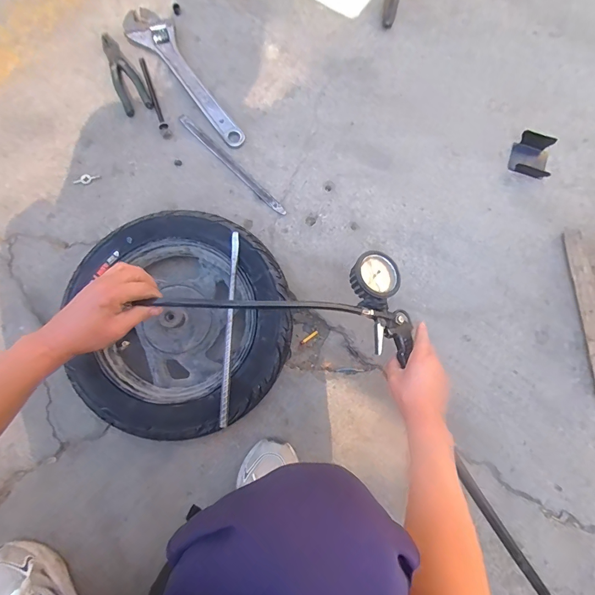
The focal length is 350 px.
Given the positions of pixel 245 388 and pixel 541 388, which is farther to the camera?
pixel 541 388

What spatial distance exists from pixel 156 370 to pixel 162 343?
0.044 meters

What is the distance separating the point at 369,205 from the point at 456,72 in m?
0.341

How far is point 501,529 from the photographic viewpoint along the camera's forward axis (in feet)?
1.613

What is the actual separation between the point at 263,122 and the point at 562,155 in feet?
1.966

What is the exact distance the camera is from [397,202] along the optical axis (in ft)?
2.227

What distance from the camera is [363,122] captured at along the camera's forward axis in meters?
0.708

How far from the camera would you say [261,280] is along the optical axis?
0.575 m

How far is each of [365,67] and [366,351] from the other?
1.902ft

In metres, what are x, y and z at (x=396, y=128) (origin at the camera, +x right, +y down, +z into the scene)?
(0.196, -0.335, 0.700)

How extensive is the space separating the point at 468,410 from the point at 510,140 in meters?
0.534

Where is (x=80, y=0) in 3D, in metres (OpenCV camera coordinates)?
(-0.479, -0.654, 0.776)

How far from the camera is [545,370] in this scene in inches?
24.67

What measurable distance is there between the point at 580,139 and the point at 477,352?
0.490 m

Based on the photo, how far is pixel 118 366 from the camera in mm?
565

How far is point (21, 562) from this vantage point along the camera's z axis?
20.28 inches

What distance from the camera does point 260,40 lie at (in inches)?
29.51

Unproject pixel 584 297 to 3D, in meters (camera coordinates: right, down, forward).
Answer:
(0.512, 0.000, 0.627)

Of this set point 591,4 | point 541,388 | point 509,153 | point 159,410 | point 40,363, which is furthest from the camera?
point 591,4

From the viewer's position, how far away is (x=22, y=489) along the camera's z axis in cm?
56.3

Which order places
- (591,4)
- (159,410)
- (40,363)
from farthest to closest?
(591,4) > (159,410) > (40,363)

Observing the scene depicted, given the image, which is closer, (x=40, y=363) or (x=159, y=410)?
(x=40, y=363)

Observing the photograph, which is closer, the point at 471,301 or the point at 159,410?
the point at 159,410
